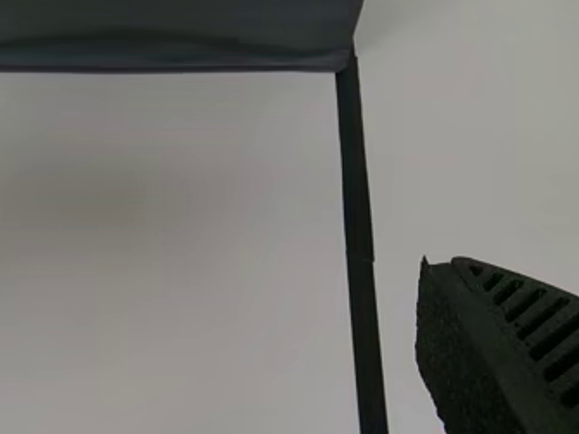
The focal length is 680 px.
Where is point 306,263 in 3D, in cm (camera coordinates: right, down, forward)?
(1.1, 3.2, 46.9)

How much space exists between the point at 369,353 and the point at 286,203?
0.121 meters

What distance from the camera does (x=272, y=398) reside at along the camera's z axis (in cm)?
42.5

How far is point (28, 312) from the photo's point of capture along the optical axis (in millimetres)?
432

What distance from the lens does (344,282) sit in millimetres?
466

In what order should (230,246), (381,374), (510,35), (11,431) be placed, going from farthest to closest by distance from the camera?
(510,35), (230,246), (381,374), (11,431)

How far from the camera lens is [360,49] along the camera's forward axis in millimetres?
559

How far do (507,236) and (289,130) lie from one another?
0.175 meters

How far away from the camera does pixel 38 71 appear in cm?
51.5

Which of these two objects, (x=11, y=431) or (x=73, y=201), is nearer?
(x=11, y=431)

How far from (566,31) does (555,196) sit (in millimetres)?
163

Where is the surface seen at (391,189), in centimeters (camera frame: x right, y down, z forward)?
(7.3, -2.0, 50.3)

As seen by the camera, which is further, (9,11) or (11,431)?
(9,11)

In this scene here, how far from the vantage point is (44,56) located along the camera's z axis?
504mm

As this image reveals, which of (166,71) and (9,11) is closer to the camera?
(9,11)

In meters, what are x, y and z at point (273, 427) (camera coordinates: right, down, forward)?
(-0.010, 0.130, 0.417)

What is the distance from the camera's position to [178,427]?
0.410 metres

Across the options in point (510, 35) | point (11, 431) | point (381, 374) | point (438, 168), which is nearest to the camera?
point (11, 431)

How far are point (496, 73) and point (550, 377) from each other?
51.1 centimetres

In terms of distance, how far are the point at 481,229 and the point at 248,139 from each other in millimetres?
181

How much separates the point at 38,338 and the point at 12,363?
0.88 inches

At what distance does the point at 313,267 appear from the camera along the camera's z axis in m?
0.468

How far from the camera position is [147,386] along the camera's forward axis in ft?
1.375
